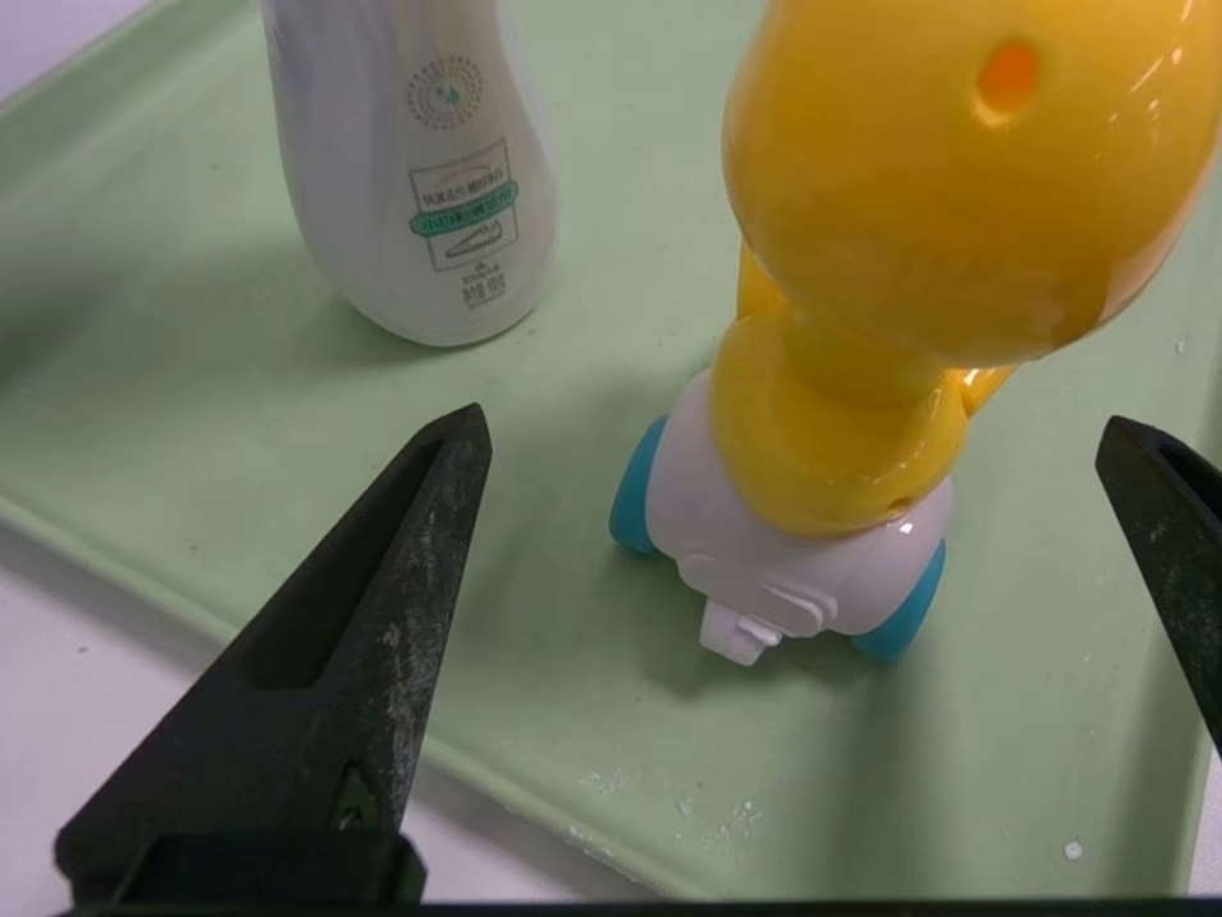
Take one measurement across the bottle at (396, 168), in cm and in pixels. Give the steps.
Actual size ≈ 4.3 cm
Edges: (286, 182), (546, 149)
Size in the image = √((546 - 286)² + (182 - 149)²) = 262 px
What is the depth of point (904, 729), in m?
0.148
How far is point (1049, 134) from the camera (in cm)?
6.7
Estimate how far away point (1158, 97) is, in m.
0.068
